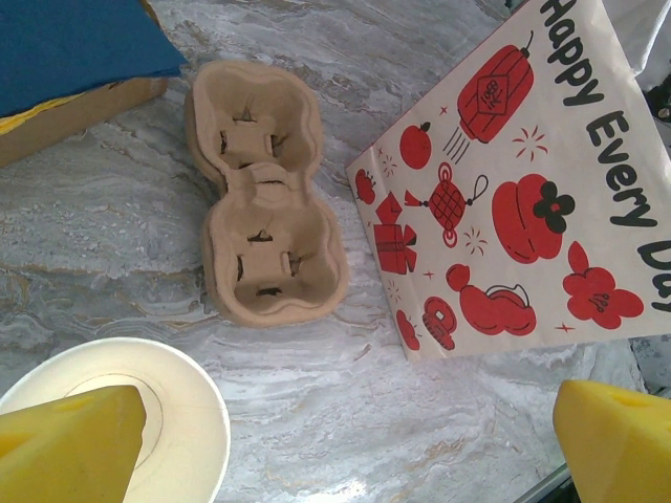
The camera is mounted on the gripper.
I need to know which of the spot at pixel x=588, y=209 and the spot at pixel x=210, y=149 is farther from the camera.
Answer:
the spot at pixel x=210, y=149
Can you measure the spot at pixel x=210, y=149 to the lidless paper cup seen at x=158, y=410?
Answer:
18.2 centimeters
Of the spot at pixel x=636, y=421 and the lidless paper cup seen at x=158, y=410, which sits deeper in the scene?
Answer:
the lidless paper cup seen at x=158, y=410
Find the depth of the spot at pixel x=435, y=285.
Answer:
34.7 centimeters
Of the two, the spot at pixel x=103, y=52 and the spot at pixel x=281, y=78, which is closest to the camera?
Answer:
the spot at pixel x=103, y=52
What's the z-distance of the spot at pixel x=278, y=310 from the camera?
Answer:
29.2 centimeters
